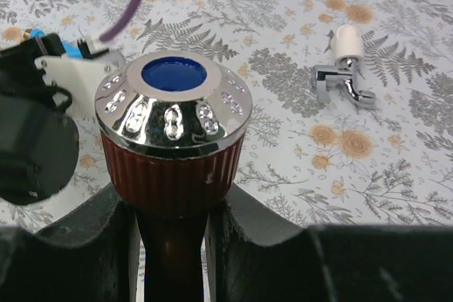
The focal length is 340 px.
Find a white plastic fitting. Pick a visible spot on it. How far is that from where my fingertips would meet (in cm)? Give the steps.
Where the fingertips would meet: at (172, 165), depth ≈ 14.9 cm
White plastic fitting: at (346, 44), depth ≈ 46.6 cm
Ahead = object depth - fingertip depth = 46.6 - 14.9 = 31.7 cm
Right of the fingertips ≈ 23.5 cm
Down from the fingertips ≈ -12.8 cm
Total distance = √(ahead² + right² + down²) = √(31.7² + 23.5² + (-12.8)²) = 41.5 cm
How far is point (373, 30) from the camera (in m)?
0.528
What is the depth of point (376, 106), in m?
0.464
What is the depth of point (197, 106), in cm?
7.6
